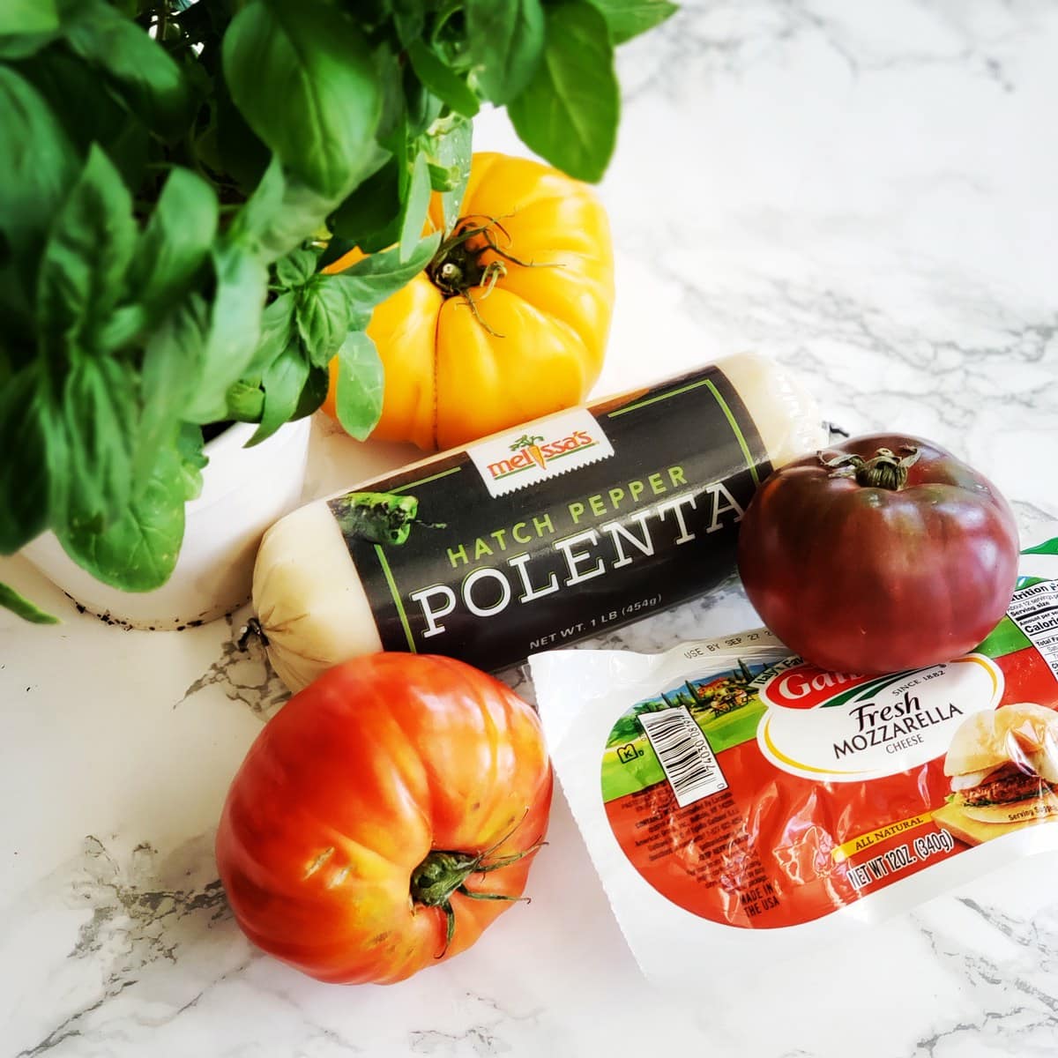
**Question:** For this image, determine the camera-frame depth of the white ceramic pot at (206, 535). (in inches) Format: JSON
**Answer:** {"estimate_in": 18.0}

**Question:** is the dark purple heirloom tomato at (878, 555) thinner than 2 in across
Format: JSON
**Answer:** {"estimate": false}

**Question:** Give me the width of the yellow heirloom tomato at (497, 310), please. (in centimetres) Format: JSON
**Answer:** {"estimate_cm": 9.5}

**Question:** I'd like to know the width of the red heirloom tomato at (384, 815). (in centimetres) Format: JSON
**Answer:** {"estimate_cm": 9.3}

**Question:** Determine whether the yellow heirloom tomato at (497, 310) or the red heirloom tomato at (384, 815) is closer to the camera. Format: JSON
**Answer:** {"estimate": "red heirloom tomato"}

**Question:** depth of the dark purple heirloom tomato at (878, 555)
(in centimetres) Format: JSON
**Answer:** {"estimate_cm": 44.8}

